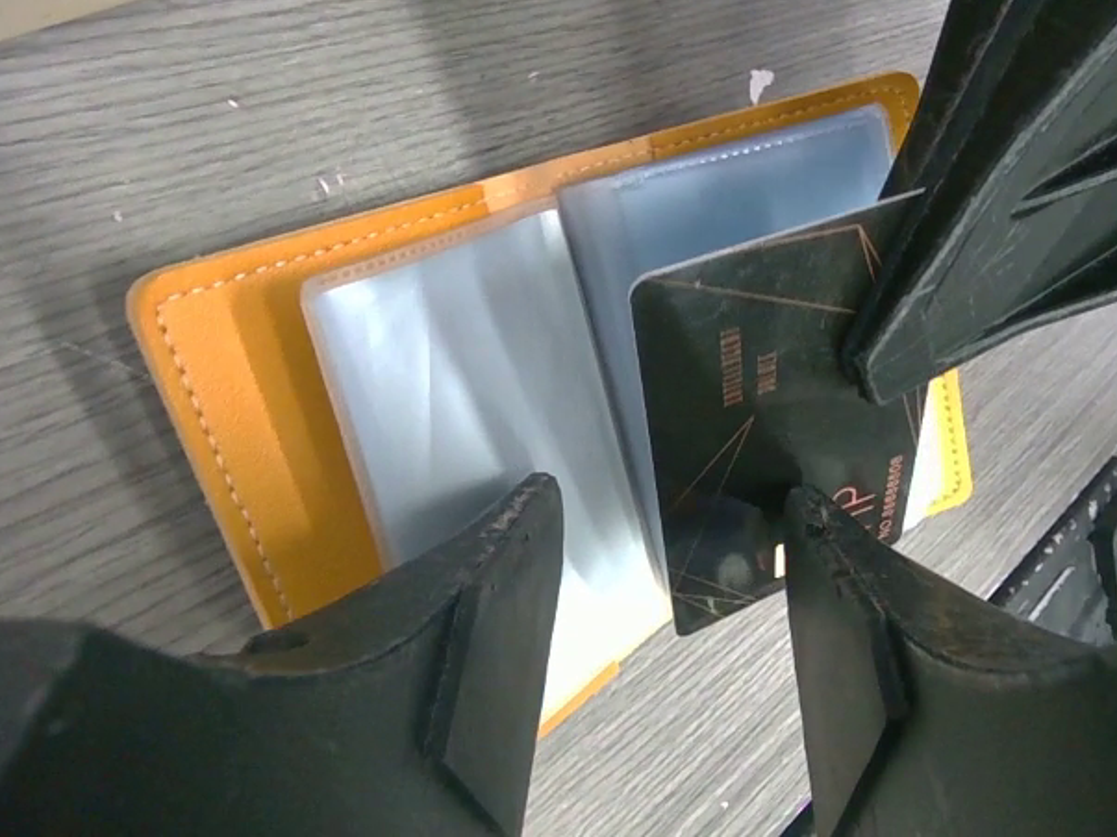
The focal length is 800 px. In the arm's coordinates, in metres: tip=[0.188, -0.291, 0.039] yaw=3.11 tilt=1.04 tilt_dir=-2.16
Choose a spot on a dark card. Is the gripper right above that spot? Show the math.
Dark card: at (765, 428)
Going straight down, the gripper lands at: (668, 493)
Gap right in the picture ≈ 0.001 m
Gap up in the picture ≈ 0.013 m
Picture right, in the arm's axes = (cos(yaw), sin(yaw)) = (cos(3.11), sin(3.11)) = (-1.000, 0.032)
Picture up, in the arm's axes = (-sin(yaw), cos(yaw)) = (-0.032, -1.000)
Move = gap right × picture right + gap up × picture up = 0.001 × (-1.000, 0.032) + 0.013 × (-0.032, -1.000) = (-0.001, -0.013) m
Target = tip + move = (0.188, -0.291) + (-0.001, -0.013) = (0.187, -0.304) m
Distance to move = √((-0.001)² + (-0.013)²) = 0.013 m
Lined up (within 0.02 m)? 0.013 < 0.02, so yes
